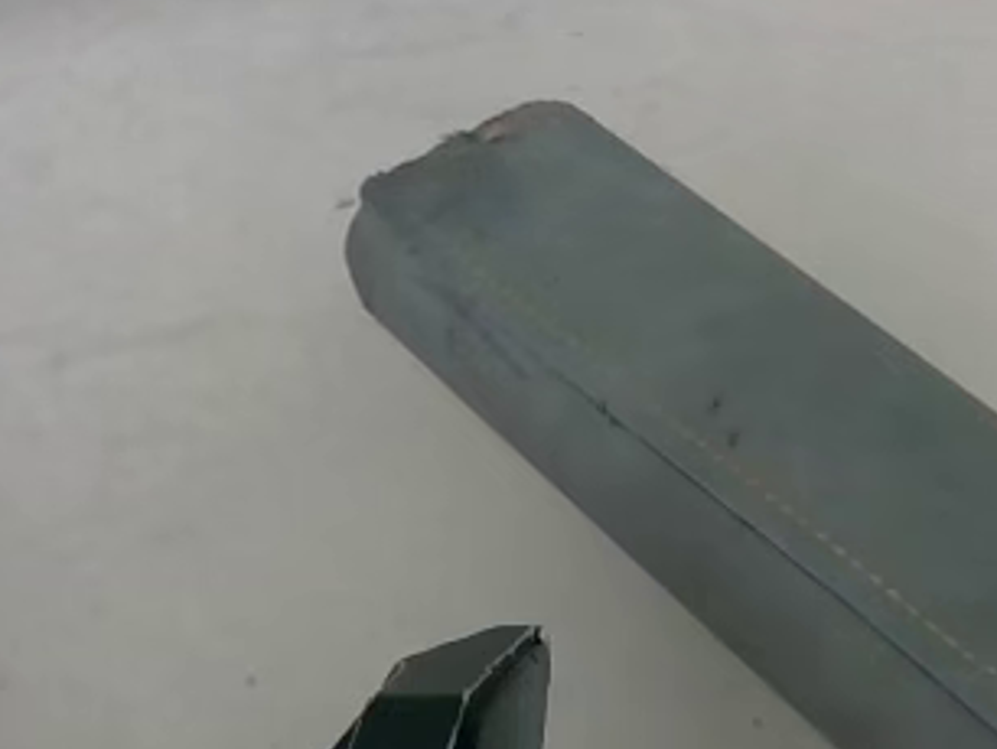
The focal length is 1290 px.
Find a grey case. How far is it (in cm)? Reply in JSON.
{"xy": [838, 509], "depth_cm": 14.7}
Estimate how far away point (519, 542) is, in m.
0.167
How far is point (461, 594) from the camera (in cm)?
16.2
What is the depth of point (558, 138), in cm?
18.4
